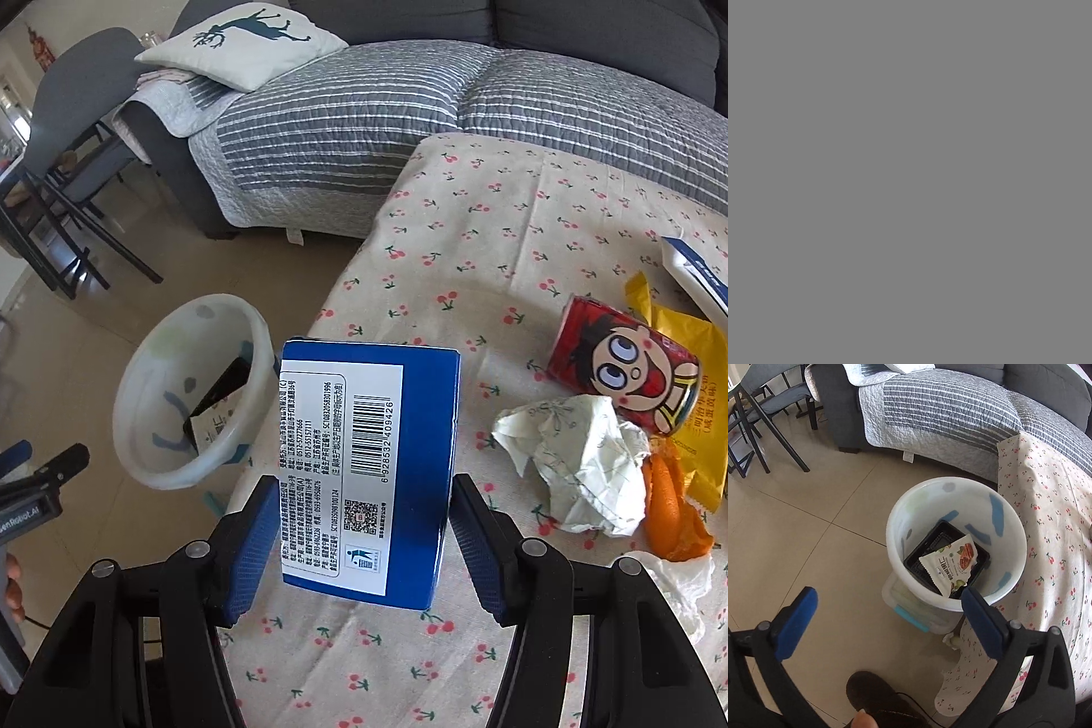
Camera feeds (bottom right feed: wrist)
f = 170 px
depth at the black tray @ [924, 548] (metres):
0.311
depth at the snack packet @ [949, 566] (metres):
0.262
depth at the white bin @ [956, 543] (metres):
0.274
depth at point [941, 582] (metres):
0.248
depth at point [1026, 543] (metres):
0.190
